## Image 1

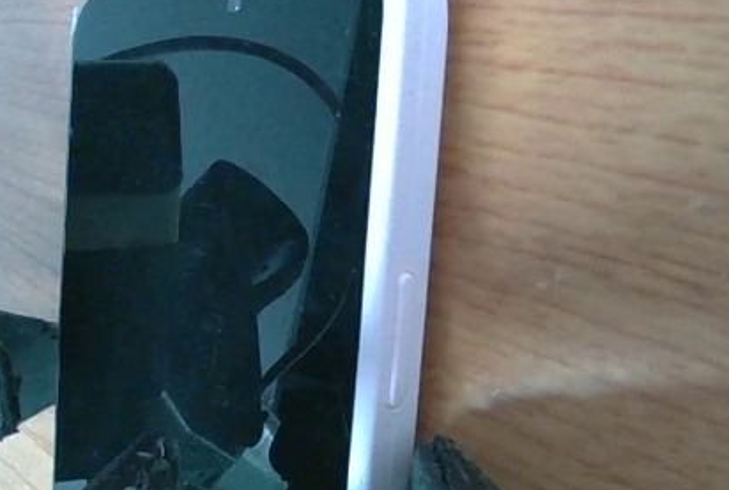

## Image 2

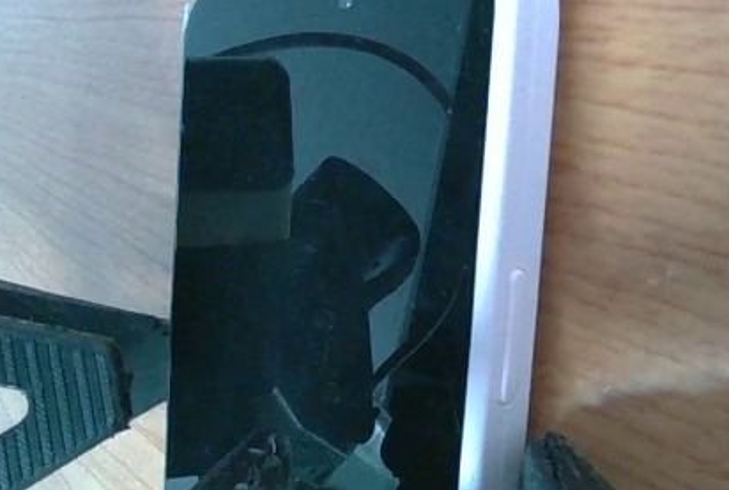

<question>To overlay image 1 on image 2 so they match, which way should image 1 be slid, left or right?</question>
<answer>right</answer>
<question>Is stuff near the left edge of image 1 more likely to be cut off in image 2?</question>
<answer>no</answer>
